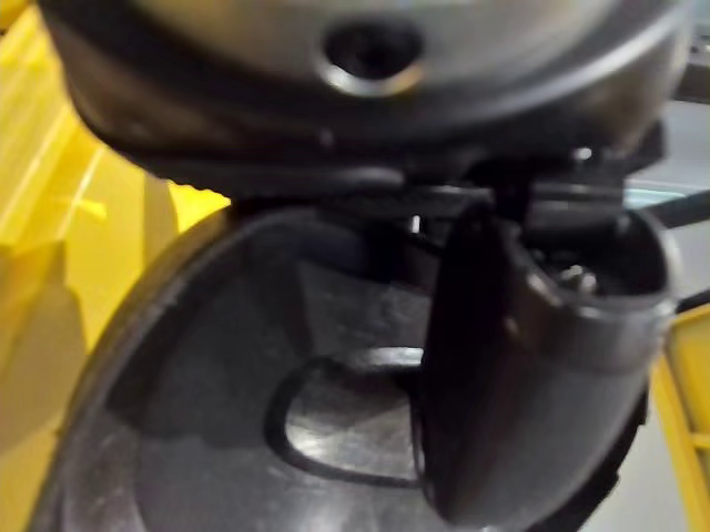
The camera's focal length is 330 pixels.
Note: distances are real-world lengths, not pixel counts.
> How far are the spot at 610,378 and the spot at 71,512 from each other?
About 9.8cm
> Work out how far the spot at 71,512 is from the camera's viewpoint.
About 6.3cm
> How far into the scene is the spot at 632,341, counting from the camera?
About 4.3cm
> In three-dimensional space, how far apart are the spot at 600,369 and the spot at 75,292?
About 16.5cm
